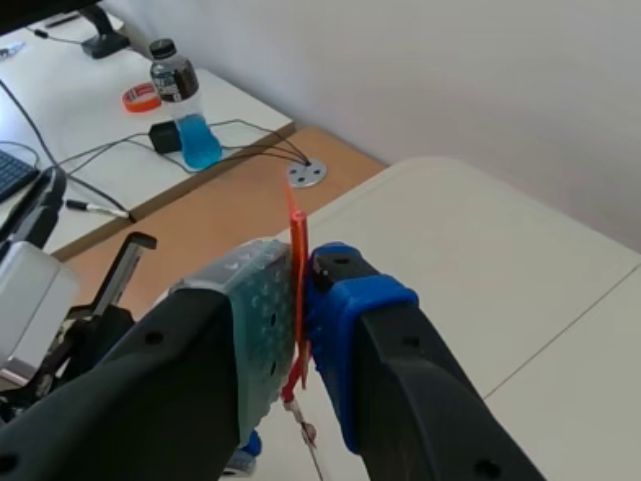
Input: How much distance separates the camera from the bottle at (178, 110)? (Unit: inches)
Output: roughly 42.7 inches
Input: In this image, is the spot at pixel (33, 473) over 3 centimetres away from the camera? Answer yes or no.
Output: yes
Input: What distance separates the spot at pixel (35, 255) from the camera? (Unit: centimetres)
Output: roughly 21.7 centimetres
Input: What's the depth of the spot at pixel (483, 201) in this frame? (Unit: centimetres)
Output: roughly 61.3 centimetres
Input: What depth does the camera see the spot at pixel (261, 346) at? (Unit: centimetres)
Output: roughly 11.6 centimetres
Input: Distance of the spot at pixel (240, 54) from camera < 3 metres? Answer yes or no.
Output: yes
